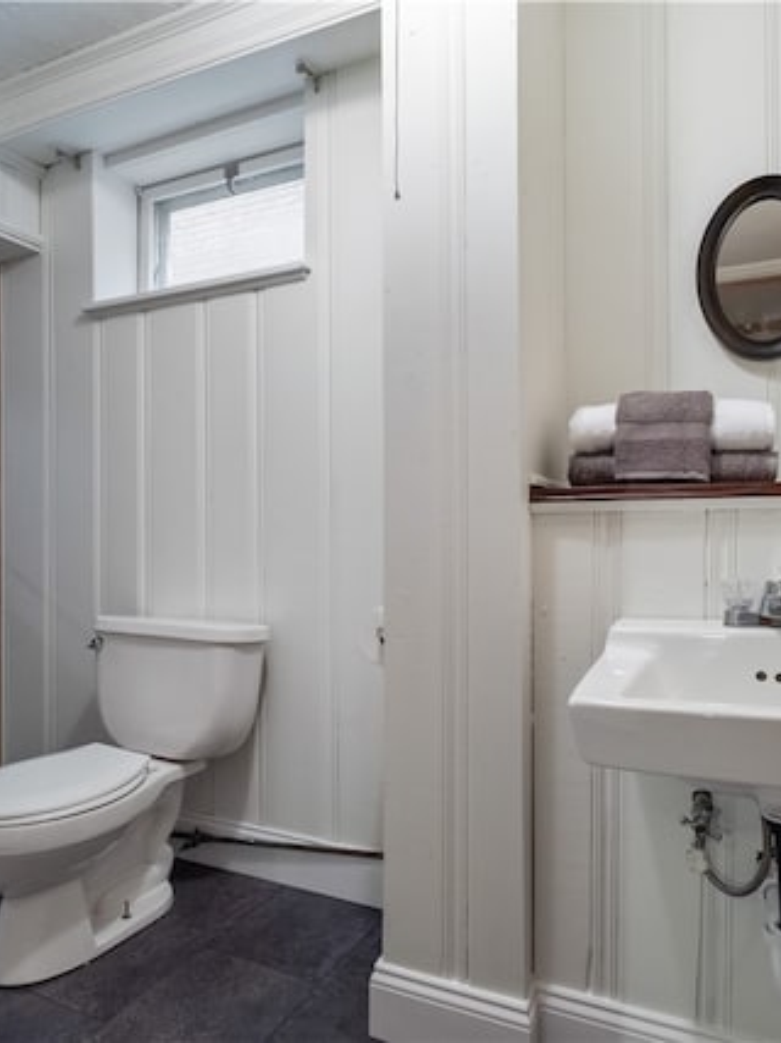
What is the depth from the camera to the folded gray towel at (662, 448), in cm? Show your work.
Edge pixels: (613, 452), (711, 452)
Real size parallel to the image plane ≈ 16.6 cm
Size in pixels = 711 - 613 = 98 px
Focal length ≈ 680 px
Distance = focal length × real size / size in pixels = 680 × 16.6 / 98 = 115.2 cm
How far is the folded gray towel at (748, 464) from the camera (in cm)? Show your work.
Edge pixels: (710, 466), (778, 466)
Real size parallel to the image plane ≈ 11.7 cm
Size in pixels = 778 - 710 = 68 px
Distance = focal length × real size / size in pixels = 680 × 11.7 / 68 = 117.0 cm
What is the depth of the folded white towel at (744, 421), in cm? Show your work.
Edge pixels: (711, 425), (776, 425)
Real size parallel to the image plane ≈ 11.2 cm
Size in pixels = 776 - 711 = 65 px
Distance = focal length × real size / size in pixels = 680 × 11.2 / 65 = 117.2 cm
